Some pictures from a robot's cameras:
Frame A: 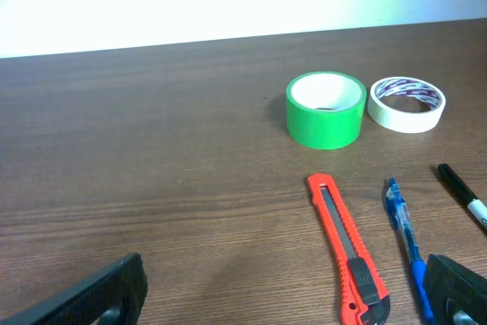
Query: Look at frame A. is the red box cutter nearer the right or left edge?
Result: Right.
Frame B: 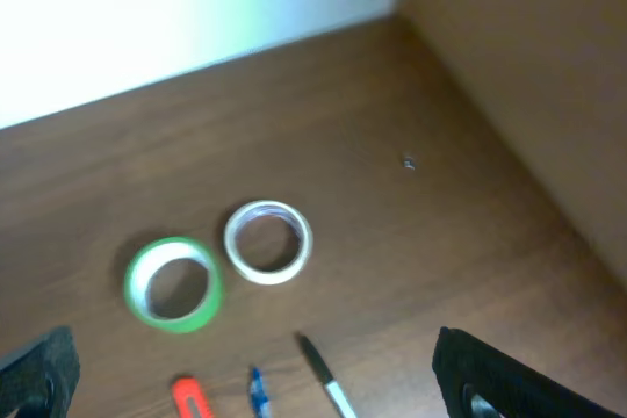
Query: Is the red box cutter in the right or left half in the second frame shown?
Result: Left.
